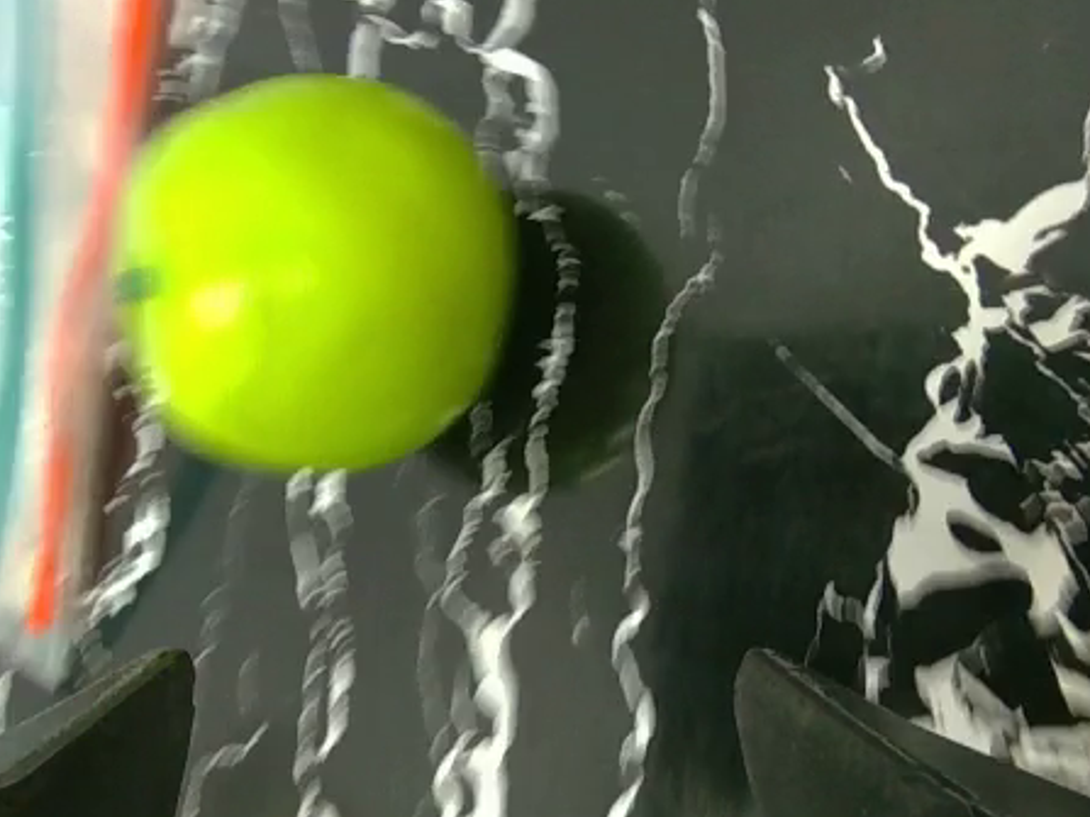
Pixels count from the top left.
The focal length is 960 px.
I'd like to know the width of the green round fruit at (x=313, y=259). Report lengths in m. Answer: 0.08
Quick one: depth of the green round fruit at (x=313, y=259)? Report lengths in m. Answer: 0.17
